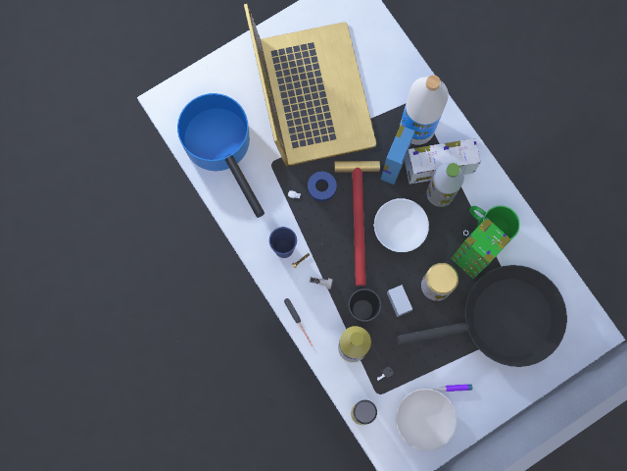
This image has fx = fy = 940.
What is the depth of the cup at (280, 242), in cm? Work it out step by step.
Real span ≈ 6.5 cm
Endpoints: (269, 242), (296, 242)
Apparent span = 296 - 269 = 27 px
Distance from the camera = focal length * real span / apparent span = 940 * 6.5 / 27 = 226.3 cm
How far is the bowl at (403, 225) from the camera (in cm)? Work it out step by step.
Real span ≈ 13.0 cm
Endpoints: (374, 225), (428, 225)
Apparent span = 428 - 374 = 54 px
Distance from the camera = focal length * real span / apparent span = 940 * 13.0 / 54 = 226.3 cm
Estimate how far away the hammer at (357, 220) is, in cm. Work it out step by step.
Real span ≈ 30.4 cm
Endpoints: (357, 161), (357, 285)
Apparent span = 285 - 161 = 124 px
Distance from the camera = focal length * real span / apparent span = 940 * 30.4 / 124 = 230.5 cm
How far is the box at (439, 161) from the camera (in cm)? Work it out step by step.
Real span ≈ 17.4 cm
Endpoints: (405, 167), (478, 155)
Apparent span = sqrt((478 - 405)^2 + (167 - 155)^2) = 74 px
Distance from the camera = focal length * real span / apparent span = 940 * 17.4 / 74 = 221.0 cm
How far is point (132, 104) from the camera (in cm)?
304.9
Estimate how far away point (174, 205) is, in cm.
297.8
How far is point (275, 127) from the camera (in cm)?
214.0
